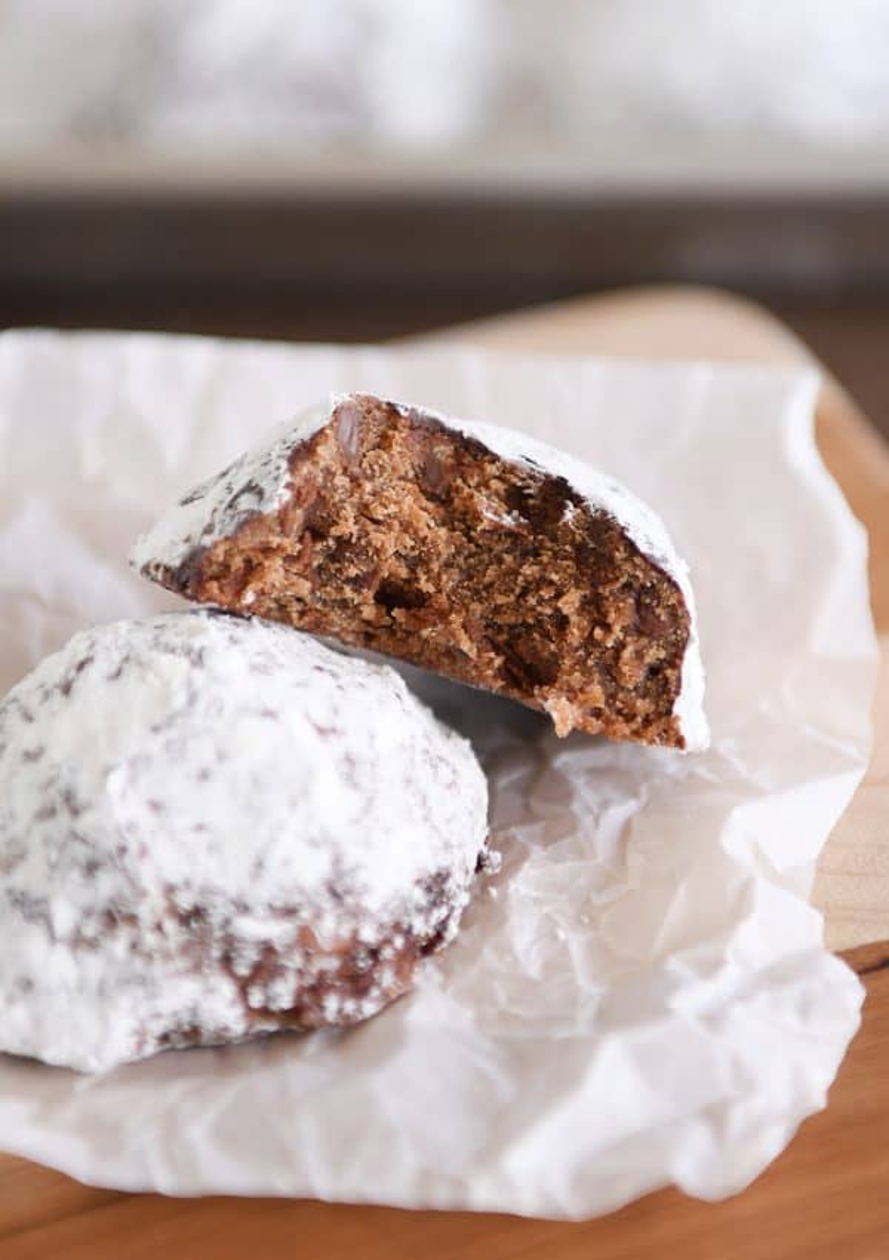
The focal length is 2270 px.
The camera sees the broken cookie half at (454, 564) at a depth of 21.2 cm.
